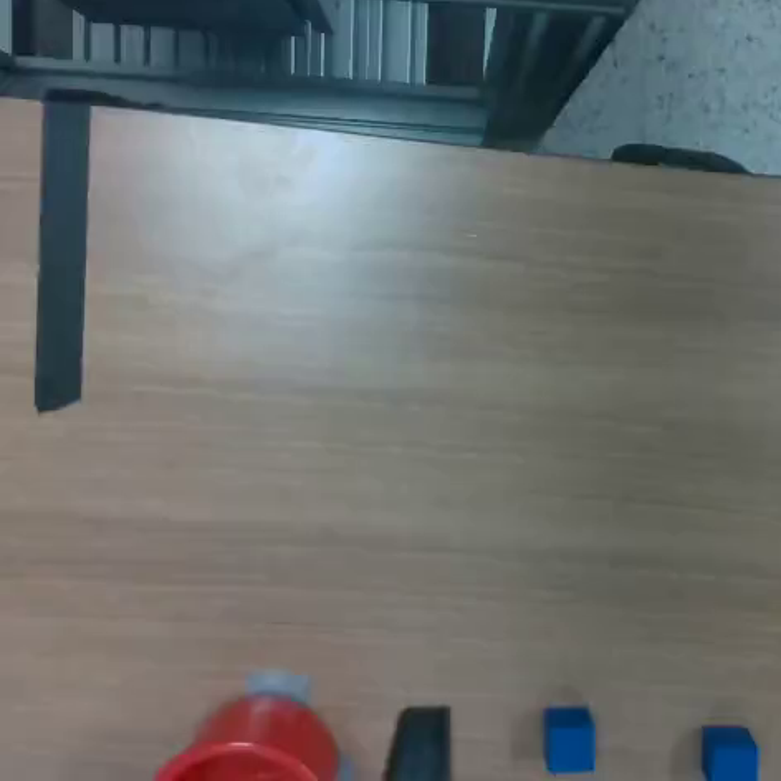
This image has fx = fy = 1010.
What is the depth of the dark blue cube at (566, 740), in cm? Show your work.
Physical span ≈ 2.7 cm
Opposite edges: (545, 740), (594, 740)
Apparent span = 594 − 545 = 49 px
Depth = focal length × physical span / apparent span = 1010 × 2.7 / 49 = 55.7 cm
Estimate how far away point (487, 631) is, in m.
0.561
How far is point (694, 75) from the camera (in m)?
1.208
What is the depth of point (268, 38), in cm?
102.7
